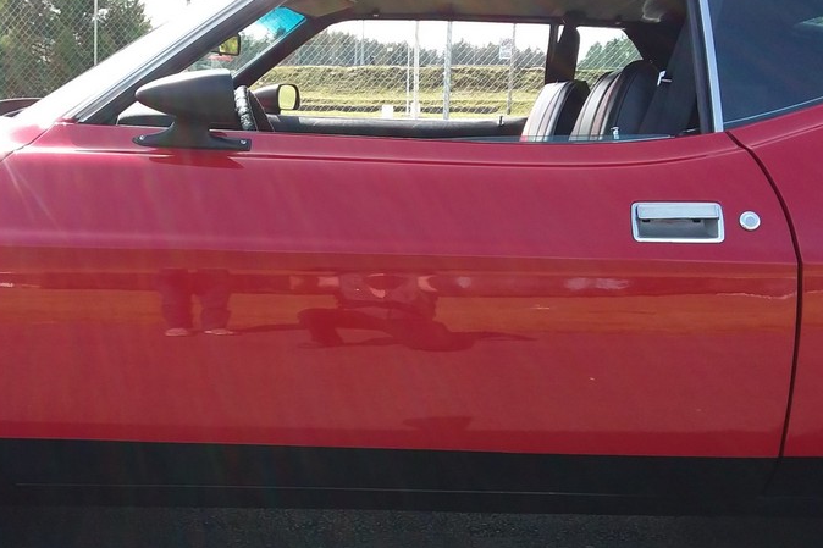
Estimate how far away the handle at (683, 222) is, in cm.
152.8
